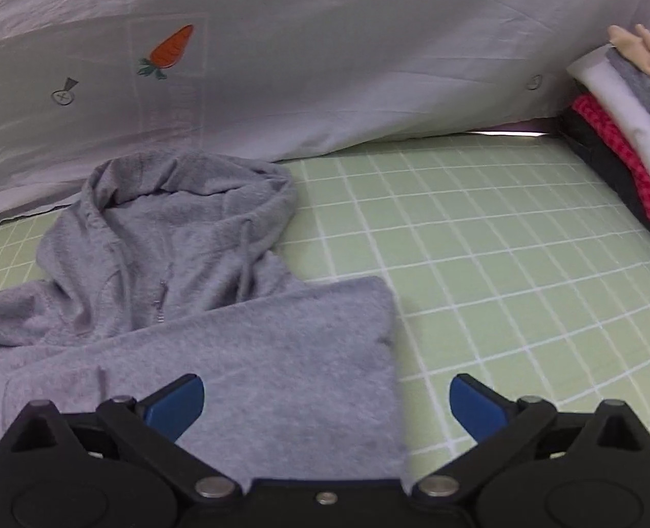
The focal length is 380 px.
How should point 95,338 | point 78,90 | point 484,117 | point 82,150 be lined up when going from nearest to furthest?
point 95,338
point 78,90
point 82,150
point 484,117

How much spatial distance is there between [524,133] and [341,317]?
0.431 meters

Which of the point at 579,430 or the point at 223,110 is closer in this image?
the point at 579,430

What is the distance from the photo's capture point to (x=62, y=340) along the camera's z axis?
22.4 cm

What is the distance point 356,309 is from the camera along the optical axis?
0.751 ft

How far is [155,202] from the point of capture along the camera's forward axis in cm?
34.1

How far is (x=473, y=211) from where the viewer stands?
13.49 inches

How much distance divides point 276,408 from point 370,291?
94 mm

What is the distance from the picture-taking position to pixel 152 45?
1.000 feet

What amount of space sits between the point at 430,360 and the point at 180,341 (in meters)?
0.158

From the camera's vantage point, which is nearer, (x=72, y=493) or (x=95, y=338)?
(x=72, y=493)

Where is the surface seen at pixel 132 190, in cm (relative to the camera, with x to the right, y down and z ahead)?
(-20.9, -8.2, 37.5)

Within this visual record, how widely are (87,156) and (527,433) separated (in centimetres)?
49.5

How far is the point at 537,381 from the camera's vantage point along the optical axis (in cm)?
21.0

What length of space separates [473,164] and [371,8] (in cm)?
21.0

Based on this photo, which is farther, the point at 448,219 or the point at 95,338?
the point at 448,219

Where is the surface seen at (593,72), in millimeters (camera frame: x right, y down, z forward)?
(341, -251, 352)

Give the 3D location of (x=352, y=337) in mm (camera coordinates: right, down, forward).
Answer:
(15, 41, 214)

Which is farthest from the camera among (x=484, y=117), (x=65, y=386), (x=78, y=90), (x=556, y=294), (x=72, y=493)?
(x=484, y=117)

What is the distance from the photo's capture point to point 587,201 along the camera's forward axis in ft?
1.178

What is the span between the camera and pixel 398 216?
33.8 centimetres

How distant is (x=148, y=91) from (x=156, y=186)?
10.6 cm

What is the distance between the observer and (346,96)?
1.284ft
